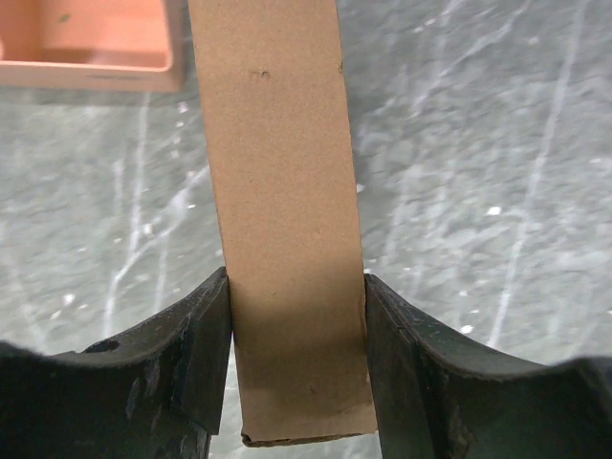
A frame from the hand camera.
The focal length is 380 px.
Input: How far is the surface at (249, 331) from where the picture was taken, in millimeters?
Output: 134 mm
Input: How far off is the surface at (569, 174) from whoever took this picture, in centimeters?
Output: 29.5 cm
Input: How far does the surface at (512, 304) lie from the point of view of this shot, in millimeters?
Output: 297 mm
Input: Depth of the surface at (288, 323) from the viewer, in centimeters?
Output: 13.4 cm
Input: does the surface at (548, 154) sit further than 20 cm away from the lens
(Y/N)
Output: Y
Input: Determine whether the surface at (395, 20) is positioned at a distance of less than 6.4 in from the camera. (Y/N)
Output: N
